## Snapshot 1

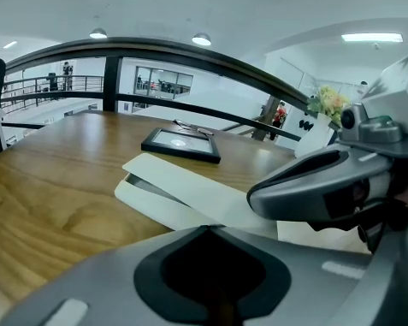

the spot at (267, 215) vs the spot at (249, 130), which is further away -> the spot at (249, 130)
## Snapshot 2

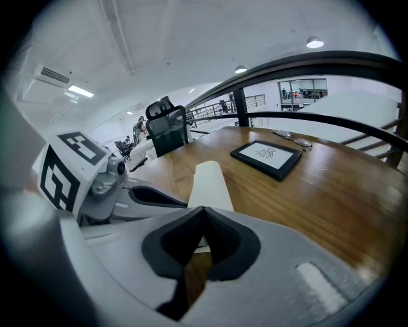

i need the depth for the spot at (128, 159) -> 403.1 cm
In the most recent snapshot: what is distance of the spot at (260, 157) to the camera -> 21.1 cm
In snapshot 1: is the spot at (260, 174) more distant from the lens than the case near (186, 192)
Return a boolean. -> true
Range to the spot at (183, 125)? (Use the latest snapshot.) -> 91.6 cm
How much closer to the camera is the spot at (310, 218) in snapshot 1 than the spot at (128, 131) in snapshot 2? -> 375.3 cm
